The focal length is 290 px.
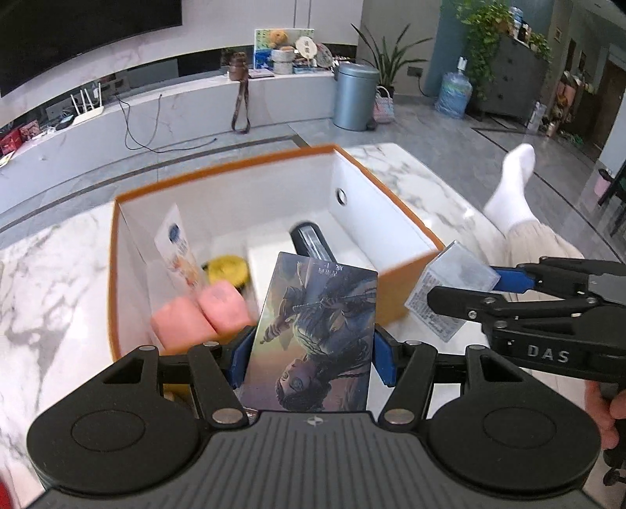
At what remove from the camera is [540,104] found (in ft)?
7.61

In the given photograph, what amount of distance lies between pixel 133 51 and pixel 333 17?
1.28 meters

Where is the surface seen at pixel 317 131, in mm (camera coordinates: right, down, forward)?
(19, -771, 1614)

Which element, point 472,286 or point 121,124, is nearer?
point 472,286

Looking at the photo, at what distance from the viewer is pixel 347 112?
1.58 metres

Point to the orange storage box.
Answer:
(407, 290)

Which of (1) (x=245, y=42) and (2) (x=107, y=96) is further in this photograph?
(1) (x=245, y=42)

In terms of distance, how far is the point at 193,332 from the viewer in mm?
247

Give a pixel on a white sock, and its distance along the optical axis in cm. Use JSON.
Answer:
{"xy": [513, 188], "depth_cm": 45.7}

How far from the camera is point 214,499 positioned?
0.04 metres

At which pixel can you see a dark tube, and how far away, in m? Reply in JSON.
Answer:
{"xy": [313, 243], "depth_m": 0.365}

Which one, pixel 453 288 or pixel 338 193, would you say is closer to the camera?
pixel 453 288

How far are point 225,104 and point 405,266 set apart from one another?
1583mm

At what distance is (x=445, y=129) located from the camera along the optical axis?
1911 mm

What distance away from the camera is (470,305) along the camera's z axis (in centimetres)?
14.6

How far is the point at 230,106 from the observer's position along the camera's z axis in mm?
1436

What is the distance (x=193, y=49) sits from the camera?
1.27m

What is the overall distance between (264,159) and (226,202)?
7.4cm

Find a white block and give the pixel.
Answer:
(270, 259)

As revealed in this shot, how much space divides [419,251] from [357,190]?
123mm

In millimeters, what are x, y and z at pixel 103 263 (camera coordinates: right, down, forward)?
(-317, 2, 357)

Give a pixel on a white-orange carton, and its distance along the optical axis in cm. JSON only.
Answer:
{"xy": [225, 205], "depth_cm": 36.4}
